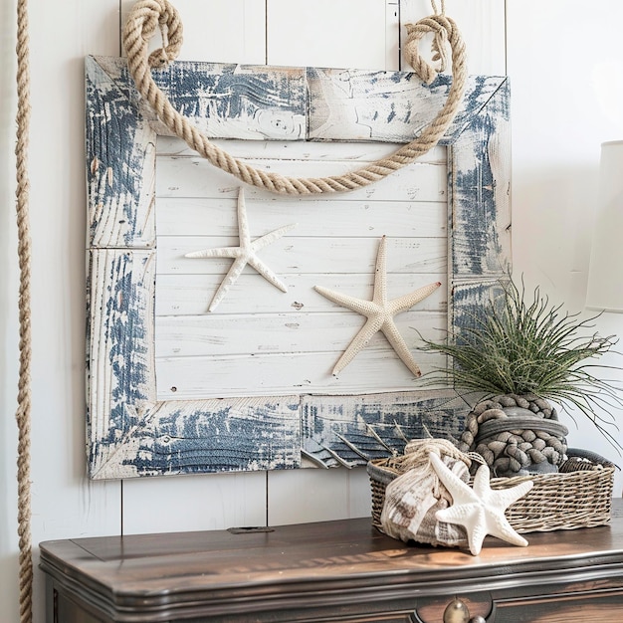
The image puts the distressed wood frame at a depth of 186 centimetres.
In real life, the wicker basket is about 32 centimetres long.
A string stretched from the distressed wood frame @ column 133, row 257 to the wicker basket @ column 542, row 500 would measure 65 centimetres.
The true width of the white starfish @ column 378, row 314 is 21 centimetres.
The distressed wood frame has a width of 70 centimetres.
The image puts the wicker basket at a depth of 176 centimetres.
